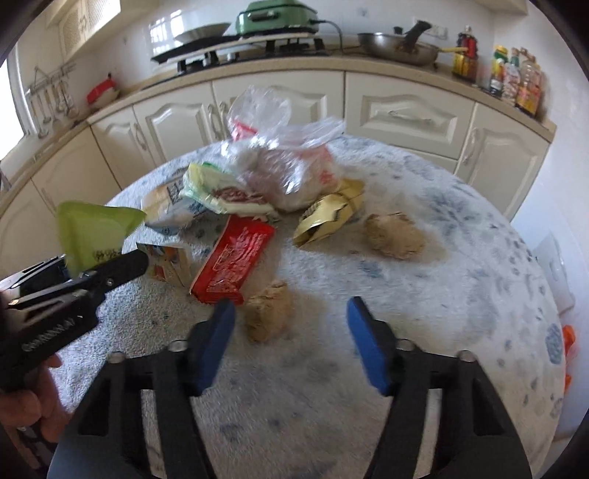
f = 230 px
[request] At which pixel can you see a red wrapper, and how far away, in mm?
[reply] x=232, y=262, 149 mm
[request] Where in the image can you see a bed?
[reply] This image doesn't seem to have a bed in it.
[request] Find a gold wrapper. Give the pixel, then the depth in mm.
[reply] x=331, y=216, 127 mm
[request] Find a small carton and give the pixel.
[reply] x=168, y=264
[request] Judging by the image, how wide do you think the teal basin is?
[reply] I don't see the teal basin anywhere in the frame.
